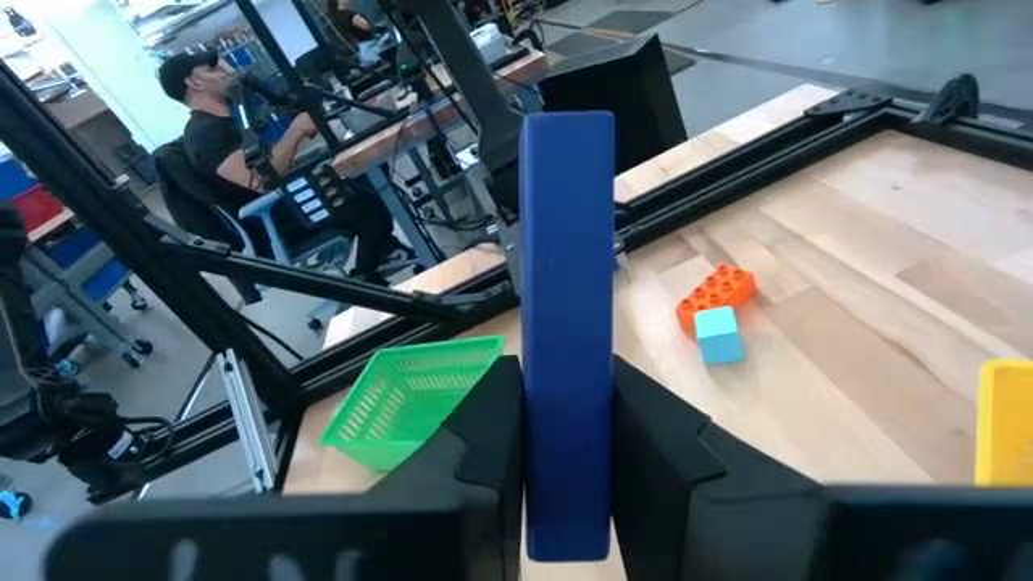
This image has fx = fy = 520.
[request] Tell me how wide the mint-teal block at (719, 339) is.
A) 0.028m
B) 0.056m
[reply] A
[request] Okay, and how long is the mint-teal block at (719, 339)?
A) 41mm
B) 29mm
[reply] A
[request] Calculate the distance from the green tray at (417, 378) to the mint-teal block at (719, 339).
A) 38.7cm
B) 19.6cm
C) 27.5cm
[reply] C
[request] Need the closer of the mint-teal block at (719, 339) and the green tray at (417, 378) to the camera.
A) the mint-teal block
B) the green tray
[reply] A
